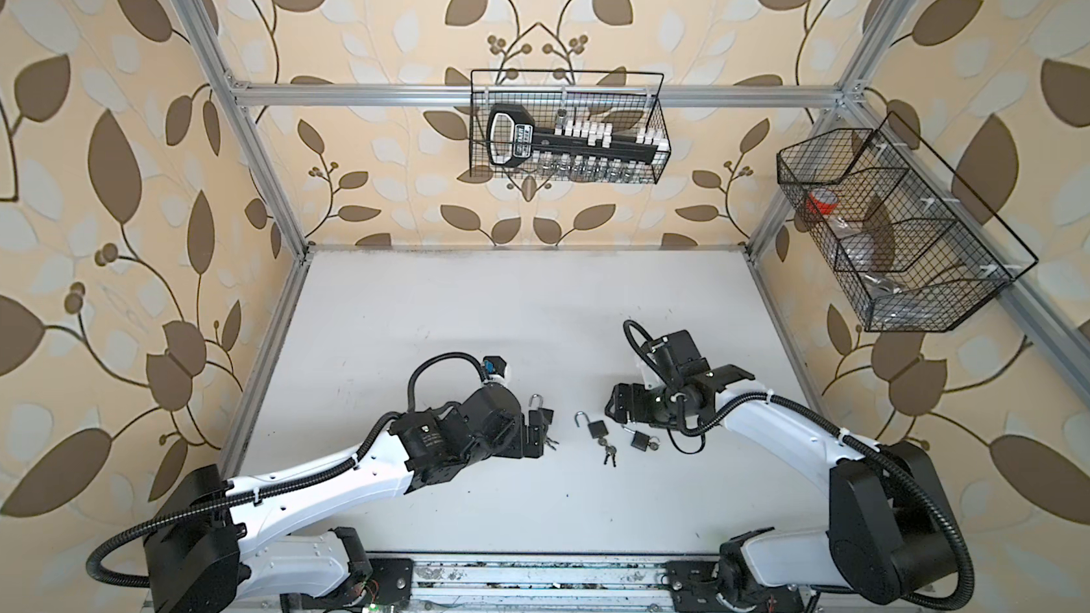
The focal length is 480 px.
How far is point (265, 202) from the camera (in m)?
1.125
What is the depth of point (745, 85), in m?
0.925
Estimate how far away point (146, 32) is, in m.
0.747
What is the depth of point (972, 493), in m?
0.698
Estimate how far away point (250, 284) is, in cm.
105.4
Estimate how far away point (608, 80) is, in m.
0.924
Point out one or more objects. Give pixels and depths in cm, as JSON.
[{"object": "small black padlock", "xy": [597, 429], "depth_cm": 91.6}, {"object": "aluminium frame horizontal bar", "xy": [244, 95], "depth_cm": 92.9}, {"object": "red item in basket", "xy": [821, 201], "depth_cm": 89.6}, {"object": "black socket holder tool", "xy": [586, 149], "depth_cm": 83.3}, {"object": "aluminium base rail", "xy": [457, 604], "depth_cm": 73.9}]
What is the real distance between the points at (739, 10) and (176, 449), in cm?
123.3
